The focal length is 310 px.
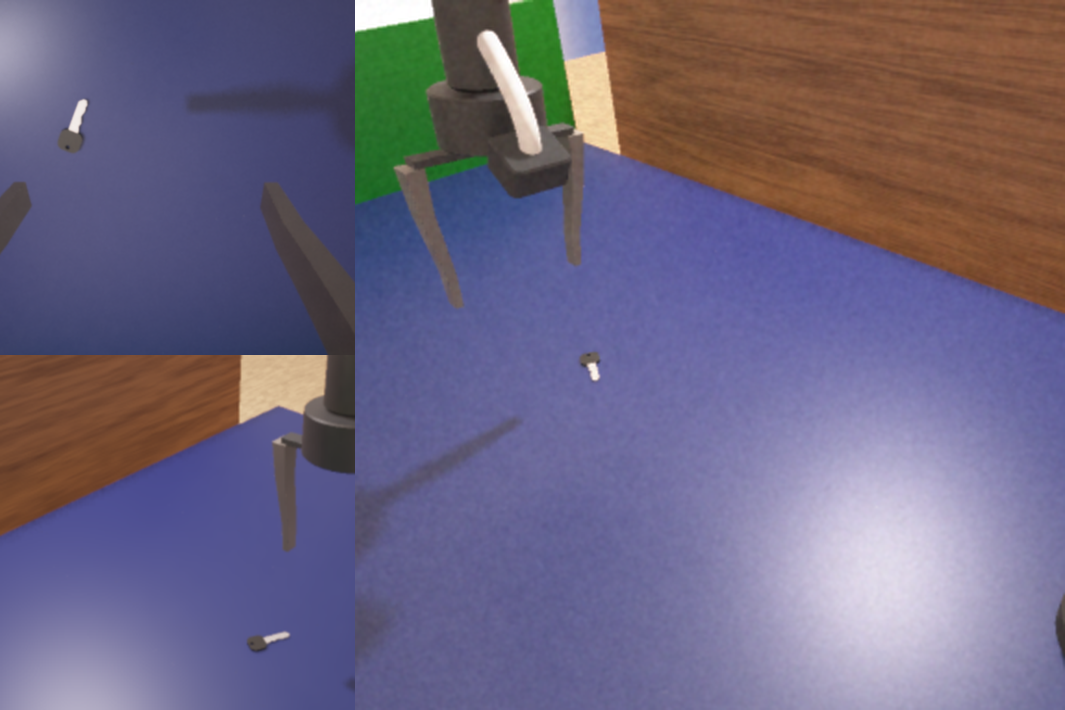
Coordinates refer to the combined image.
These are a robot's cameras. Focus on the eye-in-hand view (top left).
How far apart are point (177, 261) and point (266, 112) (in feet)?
0.596

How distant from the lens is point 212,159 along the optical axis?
0.270 metres

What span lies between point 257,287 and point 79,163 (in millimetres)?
262

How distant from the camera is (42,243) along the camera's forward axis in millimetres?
306

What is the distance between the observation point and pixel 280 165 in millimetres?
279

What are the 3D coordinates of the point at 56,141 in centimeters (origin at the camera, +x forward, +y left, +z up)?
(25.0, 10.2, 3.0)

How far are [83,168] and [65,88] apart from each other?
0.236ft

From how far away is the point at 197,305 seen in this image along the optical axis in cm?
37.5

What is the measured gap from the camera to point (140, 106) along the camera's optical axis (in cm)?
24.0

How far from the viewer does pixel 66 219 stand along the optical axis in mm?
292

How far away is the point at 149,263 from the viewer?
32.9 centimetres

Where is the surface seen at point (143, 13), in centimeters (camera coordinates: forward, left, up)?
(20.4, 2.4, 11.9)

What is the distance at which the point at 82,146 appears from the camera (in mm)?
254
